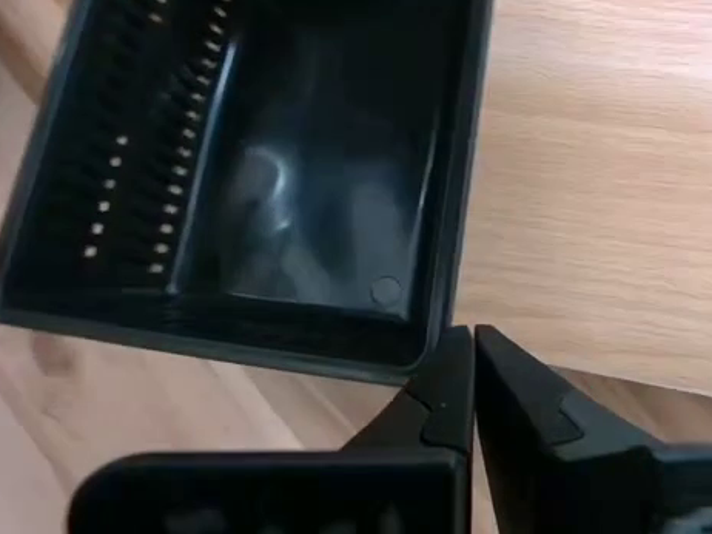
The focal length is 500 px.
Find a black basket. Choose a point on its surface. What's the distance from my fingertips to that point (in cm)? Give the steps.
Where the fingertips would meet: pixel (476, 347), depth: about 10.9 cm
Black basket: pixel (238, 212), depth: about 19.7 cm
Ahead = object depth - fingertip depth = 19.7 - 10.9 = 8.8 cm
Right of the fingertips: about -8.5 cm
Down from the fingertips: about -3.8 cm
Straight-line distance = sqrt(ahead^2 + right^2 + down^2) = sqrt(8.8^2 + (-8.5)^2 + (-3.8)^2) = 12.8 cm
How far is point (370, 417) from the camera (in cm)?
21.8
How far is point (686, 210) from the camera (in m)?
0.178
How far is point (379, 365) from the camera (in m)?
0.115
